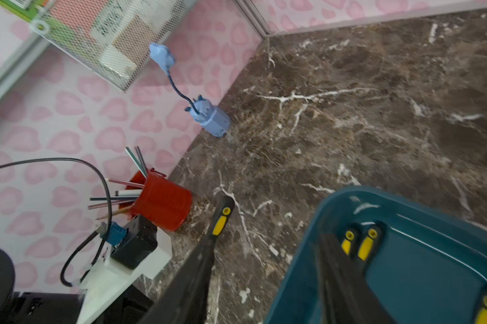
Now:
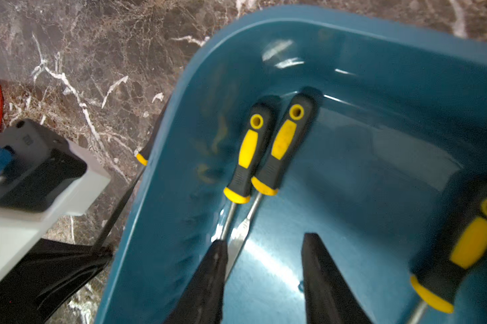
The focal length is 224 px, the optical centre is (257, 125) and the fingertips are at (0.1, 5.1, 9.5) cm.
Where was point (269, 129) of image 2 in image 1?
[357, 241]
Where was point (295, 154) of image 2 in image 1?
[373, 258]
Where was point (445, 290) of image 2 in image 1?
out of view
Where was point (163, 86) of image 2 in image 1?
[292, 208]
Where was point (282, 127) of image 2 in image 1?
[364, 240]
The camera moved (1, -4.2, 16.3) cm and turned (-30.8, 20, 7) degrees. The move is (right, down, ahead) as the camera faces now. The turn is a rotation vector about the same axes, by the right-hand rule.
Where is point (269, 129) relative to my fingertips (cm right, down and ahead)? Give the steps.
Match in image 1: (357, 241)
Lens distortion: small, but non-square pixels can throw off triangulation
Depth by eye ≈ 13.7 cm
Right of the camera = (x − centre x) × depth ÷ focal length = (269 − 257) × 13.7 ÷ 224 = 0.7 cm
Down from the camera = (y − centre y) × depth ÷ focal length = (129 − 125) × 13.7 ÷ 224 = 0.2 cm
Offset = (right, down, depth) − fingertips = (0.7, 0.2, 13.7) − (0.1, 5.1, 9.5) = (0.6, -4.9, 4.2) cm
Between the fingers? no
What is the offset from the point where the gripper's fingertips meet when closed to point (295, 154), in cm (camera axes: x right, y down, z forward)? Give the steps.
Match in image 1: (373, 258)
Lens distortion: small, but non-square pixels can throw off triangulation
Depth by eye ≈ 13.9 cm
Right of the camera = (x − centre x) × depth ÷ focal length = (295 − 257) × 13.9 ÷ 224 = 2.4 cm
Down from the camera = (y − centre y) × depth ÷ focal length = (154 − 125) × 13.9 ÷ 224 = 1.8 cm
Offset = (right, down, depth) − fingertips = (2.4, 1.8, 13.9) − (0.1, 5.1, 9.5) = (2.3, -3.3, 4.4) cm
Between the fingers? no
